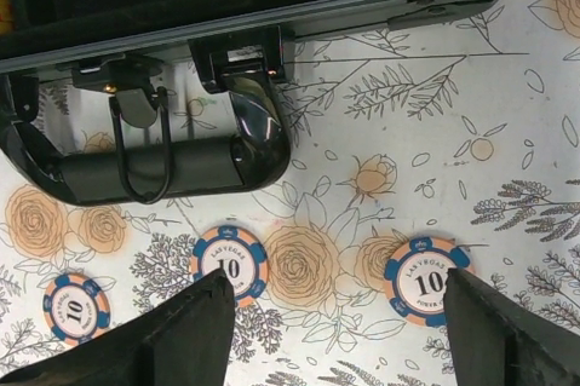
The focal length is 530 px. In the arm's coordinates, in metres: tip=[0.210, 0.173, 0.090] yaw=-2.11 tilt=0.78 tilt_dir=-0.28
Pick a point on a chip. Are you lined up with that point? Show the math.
Chip: at (428, 255)
Spot straight below the gripper: (389, 232)
Offset right in the picture ≈ 0.017 m
Offset up in the picture ≈ -0.009 m
Picture right, in the arm's axes = (cos(yaw), sin(yaw)) = (cos(-2.11), sin(-2.11)) = (-0.513, -0.858)
Picture up, in the arm's axes = (-sin(yaw), cos(yaw)) = (0.858, -0.513)
Move = offset right × picture right + offset up × picture up = 0.017 × (-0.513, -0.858) + (-0.009) × (0.858, -0.513) = (-0.016, -0.010) m
Goal = tip + move = (0.210, 0.173) + (-0.016, -0.010) = (0.194, 0.163) m
Length of the move = √((-0.016)² + (-0.010)²) = 0.019 m
Lined up (within 0.02 m)? 0.019 < 0.02, so yes
